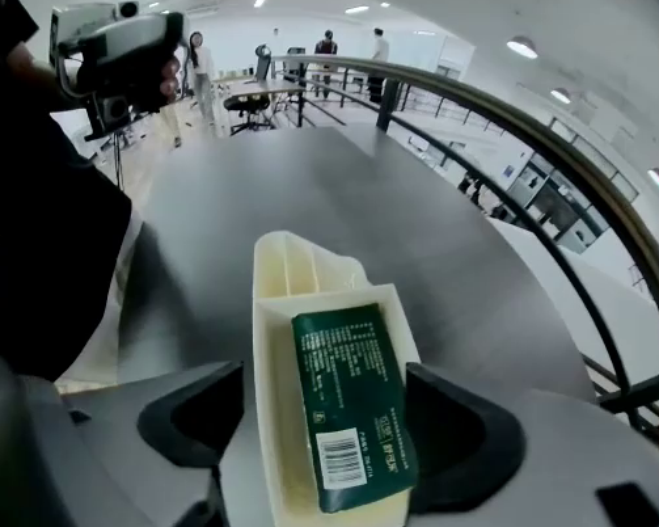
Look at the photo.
Question: How far back from the lens is pixel (x=214, y=331)? A rough figure will do.
Answer: roughly 240 mm

Question: How far back from the lens is pixel (x=227, y=199)? A rough figure will do.
Answer: roughly 403 mm

Question: How far back from the lens is pixel (x=195, y=331)? A rough figure will do.
Answer: roughly 235 mm

Question: How far back from the lens is pixel (x=472, y=260)? A rough figure will do.
Answer: roughly 398 mm

Question: How far back from the lens is pixel (x=148, y=319)? A rough figure will do.
Answer: roughly 230 mm

Question: How far back from the lens is pixel (x=433, y=227)? A rough figure will do.
Answer: roughly 442 mm

Question: quick q: pixel (x=438, y=195) under 900 mm from the cam?
Answer: yes

